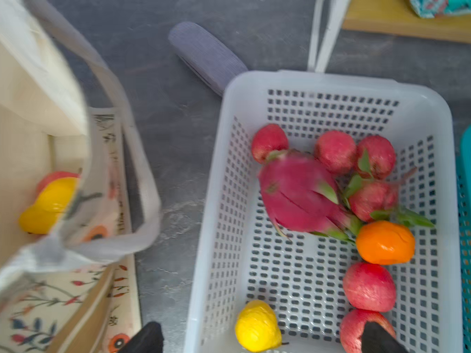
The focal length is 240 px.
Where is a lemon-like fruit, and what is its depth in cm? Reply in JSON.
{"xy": [257, 318], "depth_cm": 27.9}
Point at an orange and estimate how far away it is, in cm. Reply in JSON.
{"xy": [384, 242], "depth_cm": 26.1}
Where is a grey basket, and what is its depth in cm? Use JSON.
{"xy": [210, 217], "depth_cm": 25.5}
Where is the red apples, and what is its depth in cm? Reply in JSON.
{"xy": [351, 336], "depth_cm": 27.3}
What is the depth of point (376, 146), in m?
0.310
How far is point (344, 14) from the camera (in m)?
0.223
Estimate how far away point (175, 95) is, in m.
0.404
